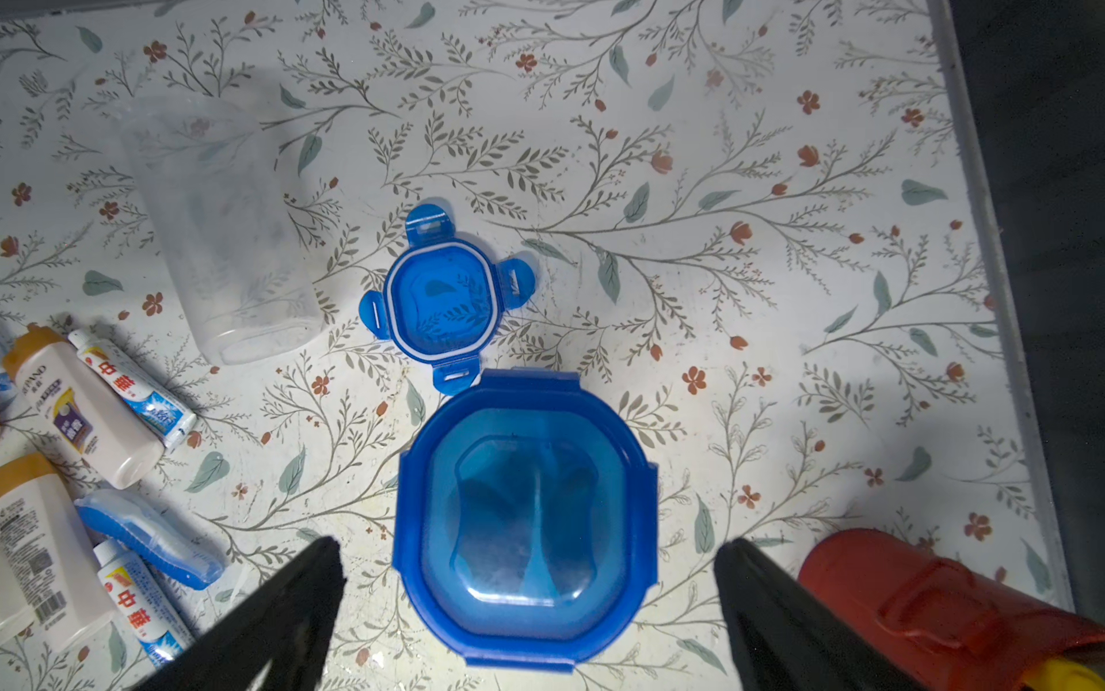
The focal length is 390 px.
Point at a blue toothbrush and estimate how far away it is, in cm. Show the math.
Position in the image: (149, 538)
Edges: (86, 494), (221, 576)
Apparent size = sqrt((221 - 86)^2 + (576 - 494)^2) = 158 px
Physical size: about 10.7 cm
Distance = focal length * physical size / apparent size = 390 * 10.7 / 158 = 26.4 cm
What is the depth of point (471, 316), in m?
0.282
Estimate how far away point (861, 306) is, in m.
0.280
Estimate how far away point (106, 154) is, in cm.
30.8
